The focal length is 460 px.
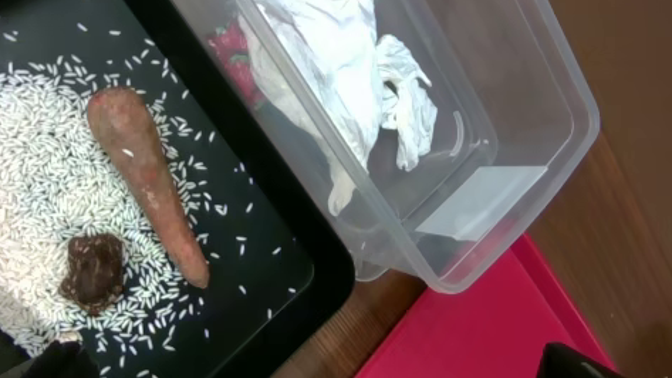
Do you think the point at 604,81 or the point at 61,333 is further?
the point at 604,81

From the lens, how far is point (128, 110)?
24.3cm

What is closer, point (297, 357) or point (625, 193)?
point (297, 357)

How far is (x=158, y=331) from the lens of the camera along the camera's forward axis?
10.77 inches

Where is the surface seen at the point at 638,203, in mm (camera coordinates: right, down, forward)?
(336, 17, 522)

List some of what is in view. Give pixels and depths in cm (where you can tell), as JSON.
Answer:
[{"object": "black tray", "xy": [274, 250], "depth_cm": 31.3}, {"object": "table", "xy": [614, 259], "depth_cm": 49.8}, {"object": "clear tub", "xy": [529, 60]}]

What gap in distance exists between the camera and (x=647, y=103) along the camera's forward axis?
533 millimetres

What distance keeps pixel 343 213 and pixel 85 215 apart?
0.164m

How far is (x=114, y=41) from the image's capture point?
272 mm

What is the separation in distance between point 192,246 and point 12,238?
9.5 centimetres

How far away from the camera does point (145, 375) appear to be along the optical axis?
0.879 ft

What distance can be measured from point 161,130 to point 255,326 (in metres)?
0.141

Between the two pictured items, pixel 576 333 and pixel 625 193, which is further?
pixel 625 193

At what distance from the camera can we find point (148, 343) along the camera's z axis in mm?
270

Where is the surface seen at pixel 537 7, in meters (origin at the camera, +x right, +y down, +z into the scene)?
(0.130, -0.117, 0.305)

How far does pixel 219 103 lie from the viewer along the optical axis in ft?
0.918

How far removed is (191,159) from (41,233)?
94 millimetres

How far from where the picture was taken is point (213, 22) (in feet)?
0.950
